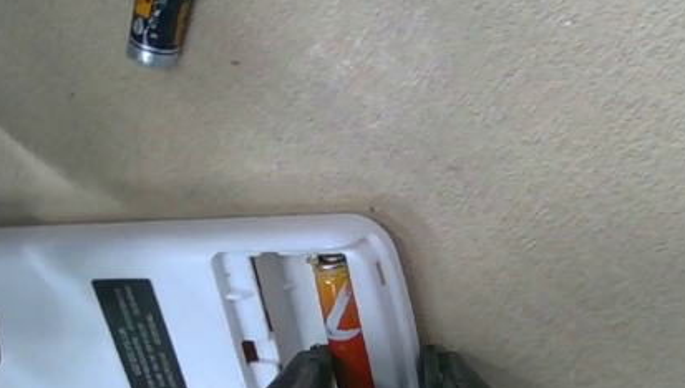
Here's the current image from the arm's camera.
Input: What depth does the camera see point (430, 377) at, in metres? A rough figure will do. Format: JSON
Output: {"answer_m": 0.13}
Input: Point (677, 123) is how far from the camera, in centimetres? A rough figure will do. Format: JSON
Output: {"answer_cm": 11}
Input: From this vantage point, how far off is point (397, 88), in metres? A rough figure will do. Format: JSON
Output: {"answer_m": 0.13}
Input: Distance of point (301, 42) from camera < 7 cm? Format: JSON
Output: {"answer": false}
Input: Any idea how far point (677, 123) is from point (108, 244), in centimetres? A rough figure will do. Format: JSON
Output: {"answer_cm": 12}
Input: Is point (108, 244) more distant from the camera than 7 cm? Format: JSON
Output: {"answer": true}
